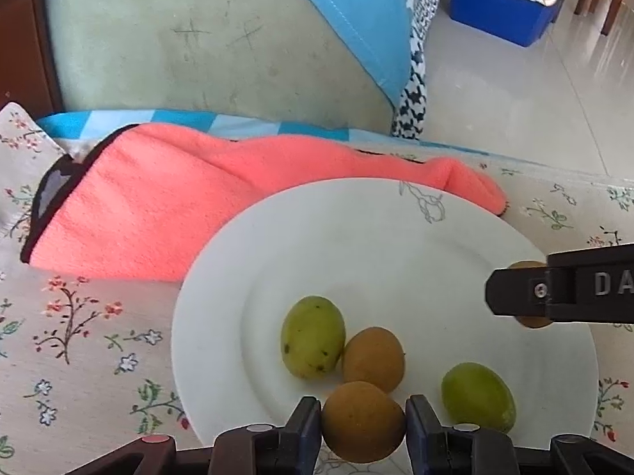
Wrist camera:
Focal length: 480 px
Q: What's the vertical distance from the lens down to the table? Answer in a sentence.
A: It's 19.4 cm up.
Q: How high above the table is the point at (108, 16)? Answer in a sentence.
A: It's 7.5 cm up.
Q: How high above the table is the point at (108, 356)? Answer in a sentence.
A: Its height is 0.0 cm.
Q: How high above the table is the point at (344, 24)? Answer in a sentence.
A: Its height is 8.0 cm.
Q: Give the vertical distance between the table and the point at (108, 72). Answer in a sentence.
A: It's 2.0 cm up.
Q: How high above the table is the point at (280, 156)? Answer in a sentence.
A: Its height is 2.3 cm.
